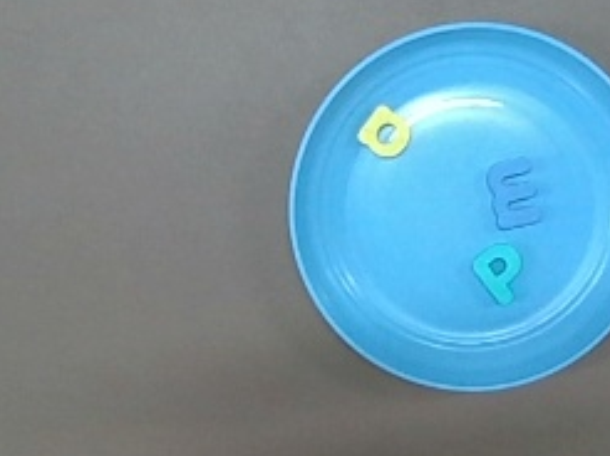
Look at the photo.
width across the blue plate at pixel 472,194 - 19.8 centimeters.
